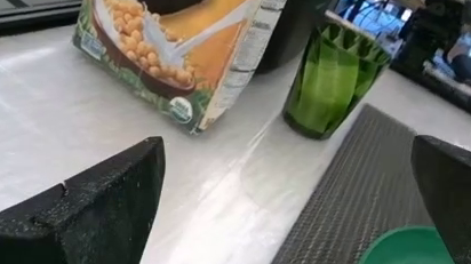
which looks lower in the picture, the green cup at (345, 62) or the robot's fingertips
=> the robot's fingertips
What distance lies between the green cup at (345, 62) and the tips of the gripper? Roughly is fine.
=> 28 centimetres
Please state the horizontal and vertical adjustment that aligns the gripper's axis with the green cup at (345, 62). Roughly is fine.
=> right by 8 centimetres and down by 5 centimetres
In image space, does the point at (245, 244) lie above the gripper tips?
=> no
